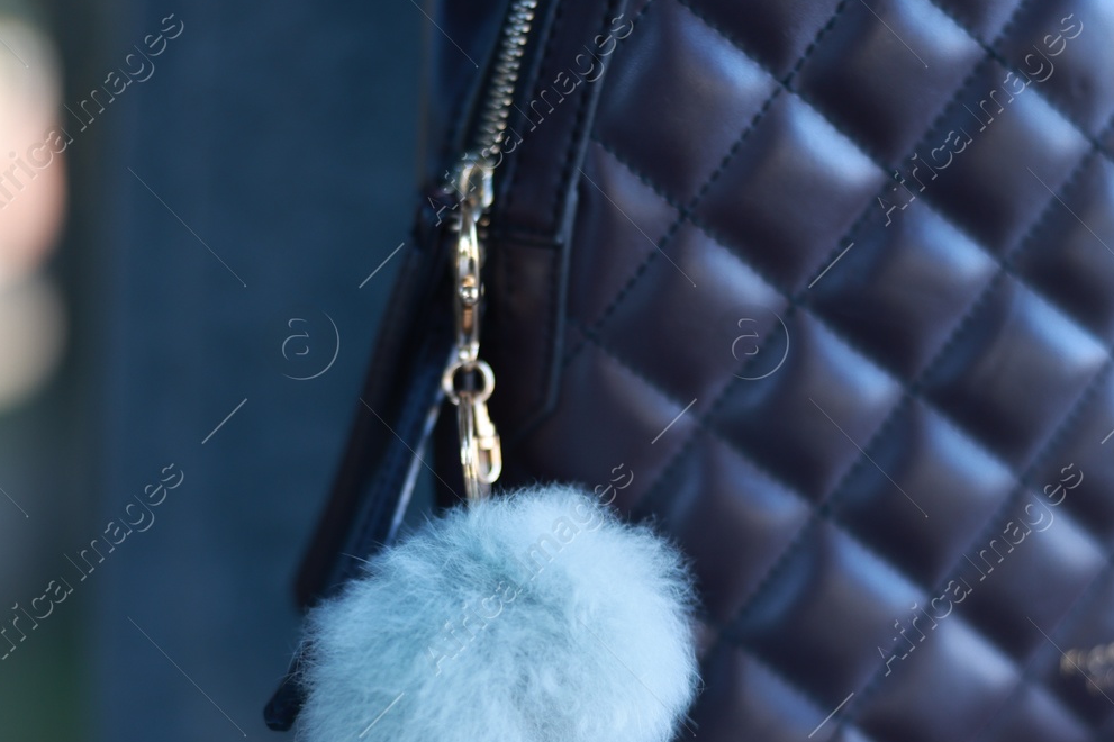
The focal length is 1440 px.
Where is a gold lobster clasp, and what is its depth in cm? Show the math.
Pixel: (474, 428)
Opposite edges: (468, 363), (481, 500)
Span in the image = sqrt((481 - 468)^2 + (500 - 363)^2) = 138 px
Actual span: about 3.0 cm
Depth = focal length * actual span / span in the image = 1440 * 3.0 / 138 = 31.3 cm
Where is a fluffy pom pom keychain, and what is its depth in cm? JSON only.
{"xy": [496, 660], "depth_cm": 28.6}
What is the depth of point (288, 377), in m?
0.406
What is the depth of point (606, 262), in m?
0.311
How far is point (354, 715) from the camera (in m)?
0.291
